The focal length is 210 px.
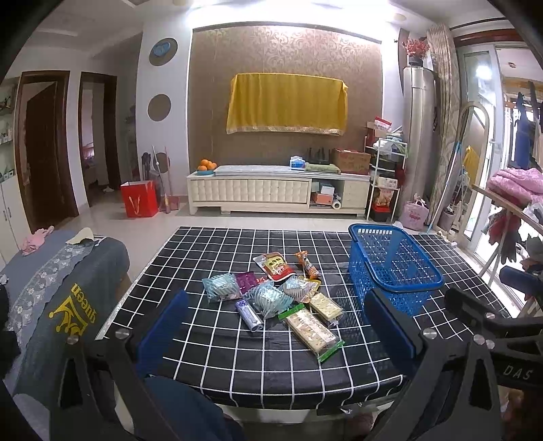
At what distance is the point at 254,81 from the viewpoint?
163.8cm

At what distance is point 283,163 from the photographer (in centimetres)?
208.2

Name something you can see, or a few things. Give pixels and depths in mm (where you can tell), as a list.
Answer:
- long green-edged cracker pack [312,327]: 377 mm
- table [217,359]: 313 mm
- empty blue plastic basket [393,268]: 532 mm
- TV cabinet [278,193]: 1875 mm
- grey covered seat [61,291]

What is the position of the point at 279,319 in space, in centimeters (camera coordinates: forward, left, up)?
(40.9, -0.9, -19.4)

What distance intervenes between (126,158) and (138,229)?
193.9cm

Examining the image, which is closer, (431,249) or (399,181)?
(431,249)

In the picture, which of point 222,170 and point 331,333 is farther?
point 222,170

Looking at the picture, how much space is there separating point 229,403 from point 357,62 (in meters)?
2.61

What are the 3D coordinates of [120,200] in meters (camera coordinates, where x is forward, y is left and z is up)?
(2.326, 2.173, 0.374)

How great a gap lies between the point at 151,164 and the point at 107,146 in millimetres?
1788

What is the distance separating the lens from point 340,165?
1.83m

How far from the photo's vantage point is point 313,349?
33.4cm

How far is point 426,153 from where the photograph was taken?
1603mm

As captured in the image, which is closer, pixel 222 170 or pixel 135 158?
pixel 222 170

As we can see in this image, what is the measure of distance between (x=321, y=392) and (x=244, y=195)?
5.739ft

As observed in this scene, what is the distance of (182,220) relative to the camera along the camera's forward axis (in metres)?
1.83

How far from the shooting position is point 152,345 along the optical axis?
6.8cm

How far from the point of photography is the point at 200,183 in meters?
1.81
